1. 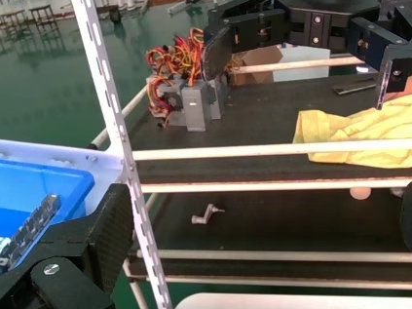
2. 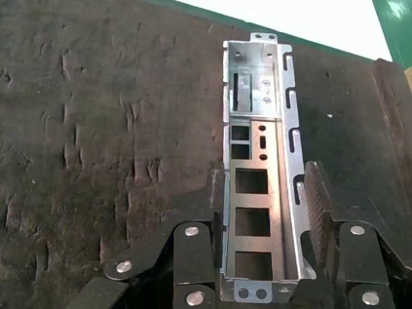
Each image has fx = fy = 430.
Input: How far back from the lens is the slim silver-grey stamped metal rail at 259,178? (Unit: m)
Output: 0.18 m
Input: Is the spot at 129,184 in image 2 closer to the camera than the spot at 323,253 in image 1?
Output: yes
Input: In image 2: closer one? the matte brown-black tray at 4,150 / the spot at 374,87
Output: the matte brown-black tray at 4,150
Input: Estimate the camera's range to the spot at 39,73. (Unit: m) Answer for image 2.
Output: 0.20 m
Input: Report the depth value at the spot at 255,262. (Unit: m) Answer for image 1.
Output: 1.33 m
